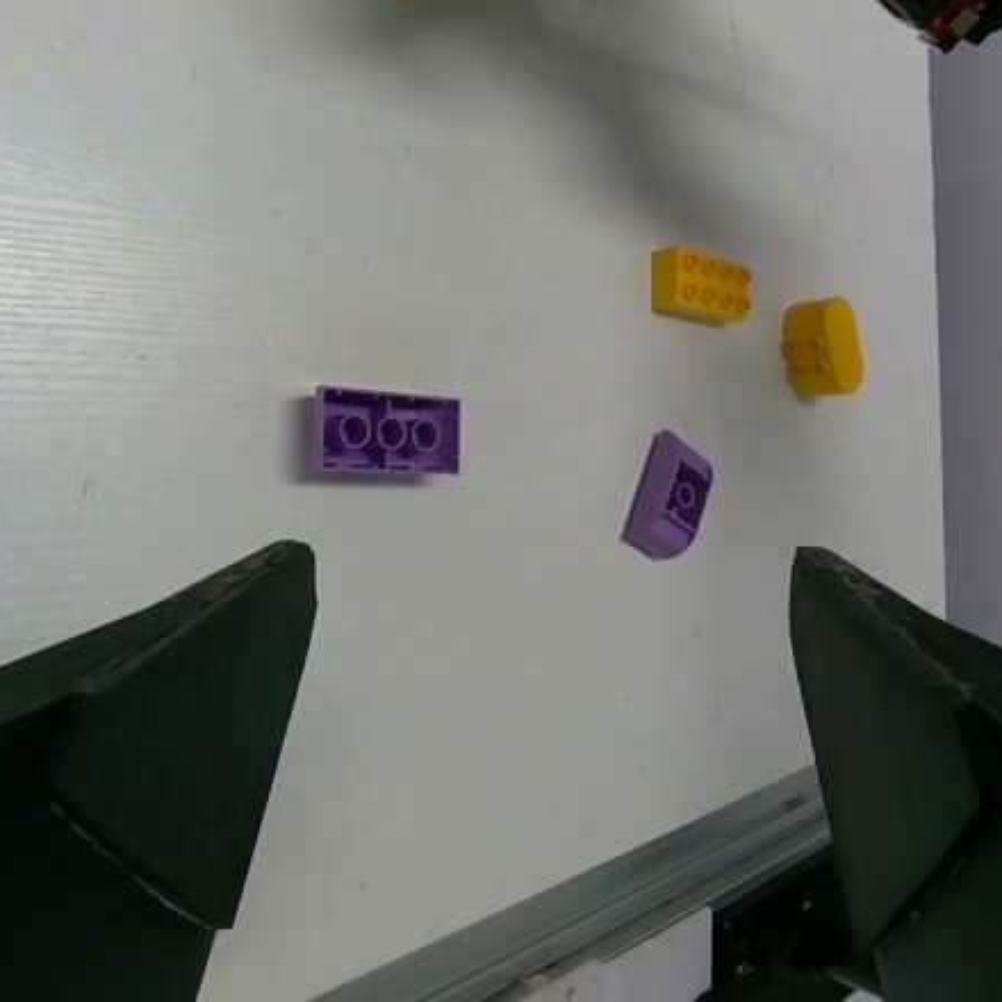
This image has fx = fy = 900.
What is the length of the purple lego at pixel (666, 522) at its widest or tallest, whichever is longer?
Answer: 0.06 meters.
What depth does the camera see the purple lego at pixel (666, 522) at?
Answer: 0.47 meters.
